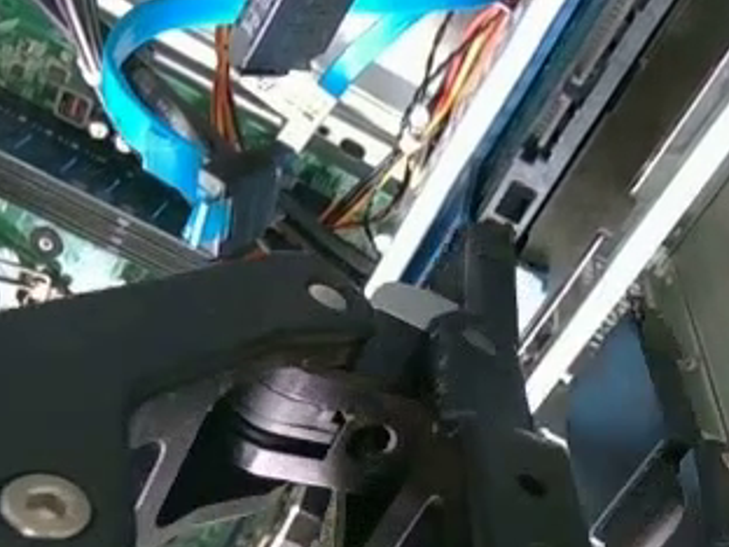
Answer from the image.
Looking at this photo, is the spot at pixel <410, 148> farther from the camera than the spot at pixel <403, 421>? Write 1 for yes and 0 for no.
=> 1
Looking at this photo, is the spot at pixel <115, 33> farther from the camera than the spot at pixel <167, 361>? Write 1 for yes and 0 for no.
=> 1
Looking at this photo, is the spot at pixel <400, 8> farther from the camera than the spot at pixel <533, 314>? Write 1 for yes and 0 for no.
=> 1
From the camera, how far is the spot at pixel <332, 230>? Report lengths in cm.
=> 27.3 cm
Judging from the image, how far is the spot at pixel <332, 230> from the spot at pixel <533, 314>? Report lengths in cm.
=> 10.5 cm
